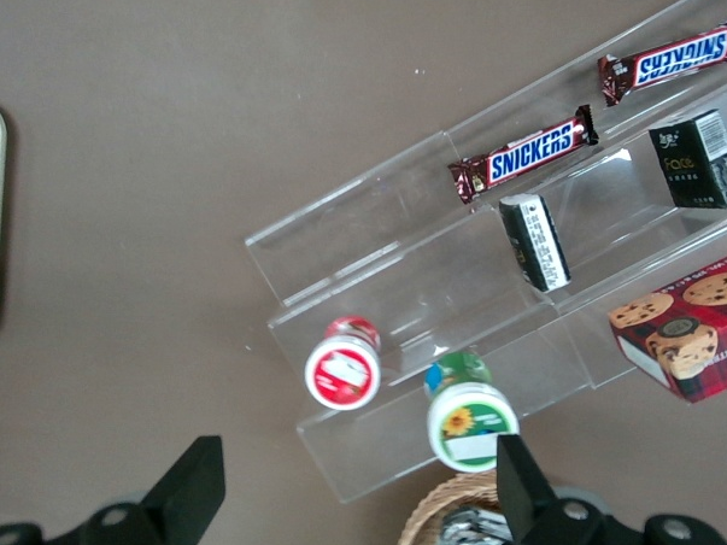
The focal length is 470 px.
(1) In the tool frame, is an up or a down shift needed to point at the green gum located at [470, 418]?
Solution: down
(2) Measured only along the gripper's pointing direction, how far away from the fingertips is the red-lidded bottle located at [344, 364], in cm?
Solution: roughly 18 centimeters
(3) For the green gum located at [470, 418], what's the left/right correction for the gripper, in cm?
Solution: right: 6 centimeters
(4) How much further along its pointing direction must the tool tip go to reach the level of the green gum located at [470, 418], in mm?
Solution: roughly 124 millimeters
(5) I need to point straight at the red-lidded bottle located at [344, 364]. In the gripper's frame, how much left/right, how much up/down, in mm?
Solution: left: 26 millimeters, down: 34 millimeters
